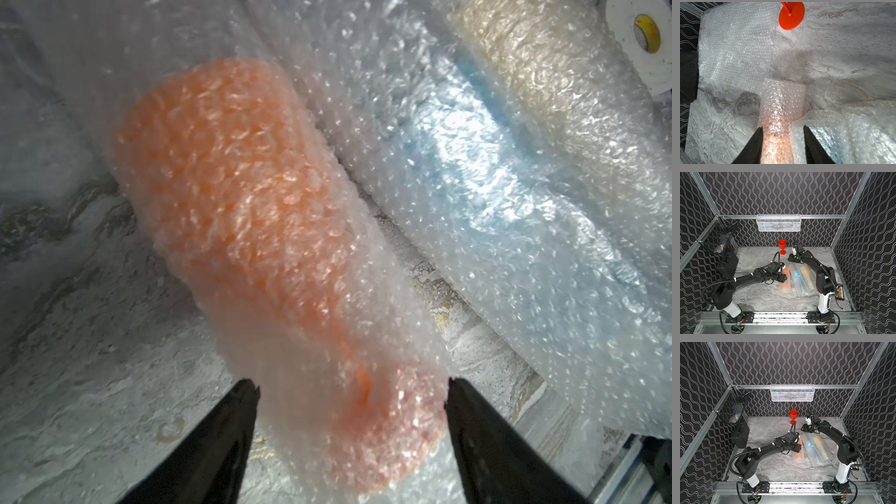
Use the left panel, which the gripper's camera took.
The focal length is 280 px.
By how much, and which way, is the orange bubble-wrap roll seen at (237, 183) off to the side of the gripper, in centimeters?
4.1 centimeters left or so.
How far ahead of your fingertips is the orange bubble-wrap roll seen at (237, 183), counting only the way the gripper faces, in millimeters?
34 millimeters more.
